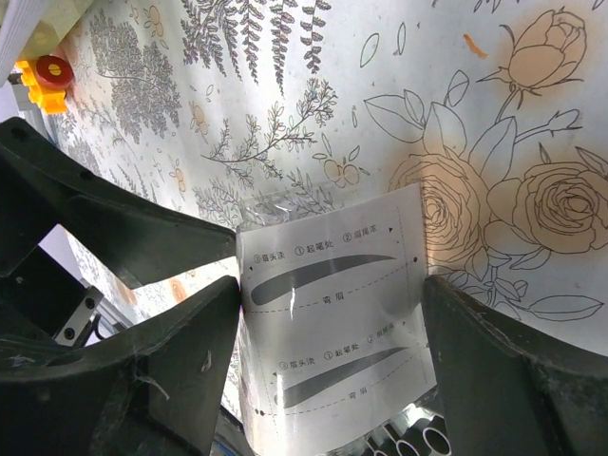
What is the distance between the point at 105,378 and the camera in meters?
0.06

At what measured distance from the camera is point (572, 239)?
105 mm

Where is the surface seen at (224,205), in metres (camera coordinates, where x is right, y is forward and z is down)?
(-0.047, 0.249, -0.013)

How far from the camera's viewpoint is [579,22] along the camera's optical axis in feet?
0.29

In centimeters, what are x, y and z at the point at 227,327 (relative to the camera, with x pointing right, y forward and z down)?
(-2.4, 13.0, 3.1)

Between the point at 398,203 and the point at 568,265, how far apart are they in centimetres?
5.3

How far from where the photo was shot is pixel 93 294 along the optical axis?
0.22 metres

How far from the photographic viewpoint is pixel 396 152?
14.0 cm

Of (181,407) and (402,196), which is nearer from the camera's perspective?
(181,407)

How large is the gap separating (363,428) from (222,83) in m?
0.17

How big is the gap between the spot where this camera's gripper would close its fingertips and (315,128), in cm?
6.3

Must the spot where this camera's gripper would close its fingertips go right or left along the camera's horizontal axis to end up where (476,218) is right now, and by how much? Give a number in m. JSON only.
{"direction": "right", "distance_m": 0.044}

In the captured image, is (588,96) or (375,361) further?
(375,361)

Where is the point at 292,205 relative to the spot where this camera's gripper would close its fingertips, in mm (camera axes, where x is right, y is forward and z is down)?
(-15, 47, -31)

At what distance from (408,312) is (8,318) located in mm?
164

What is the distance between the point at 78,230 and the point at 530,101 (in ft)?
0.66

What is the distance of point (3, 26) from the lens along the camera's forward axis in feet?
0.71

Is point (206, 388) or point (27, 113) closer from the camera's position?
point (206, 388)

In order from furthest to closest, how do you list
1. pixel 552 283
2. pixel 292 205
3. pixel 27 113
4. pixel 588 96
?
pixel 27 113, pixel 292 205, pixel 552 283, pixel 588 96

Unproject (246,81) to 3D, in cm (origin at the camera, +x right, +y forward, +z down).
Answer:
(-2.6, 19.1, -6.7)

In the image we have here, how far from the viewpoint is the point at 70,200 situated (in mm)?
195

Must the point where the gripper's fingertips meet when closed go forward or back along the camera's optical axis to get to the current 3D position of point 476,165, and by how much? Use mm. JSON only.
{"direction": "back", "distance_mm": 29}

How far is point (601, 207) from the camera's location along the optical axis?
9.7cm

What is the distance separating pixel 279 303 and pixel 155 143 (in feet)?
0.69

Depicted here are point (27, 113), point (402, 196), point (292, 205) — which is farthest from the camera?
point (27, 113)

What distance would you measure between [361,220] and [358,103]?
0.148 feet

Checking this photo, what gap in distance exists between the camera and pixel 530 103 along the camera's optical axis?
102mm
